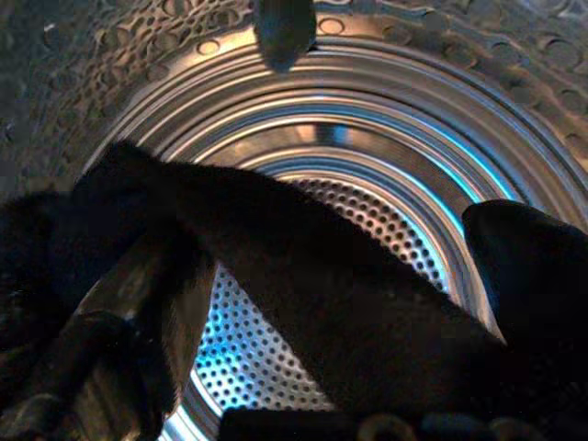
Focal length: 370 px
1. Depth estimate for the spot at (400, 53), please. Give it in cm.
35.0 centimeters
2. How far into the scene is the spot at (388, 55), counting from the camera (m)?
0.355 meters
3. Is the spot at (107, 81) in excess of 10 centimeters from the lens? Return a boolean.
True
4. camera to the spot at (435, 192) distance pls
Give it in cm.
39.4 centimeters
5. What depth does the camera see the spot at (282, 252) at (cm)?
6.6 centimeters
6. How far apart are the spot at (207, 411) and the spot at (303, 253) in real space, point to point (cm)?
43.6 centimeters
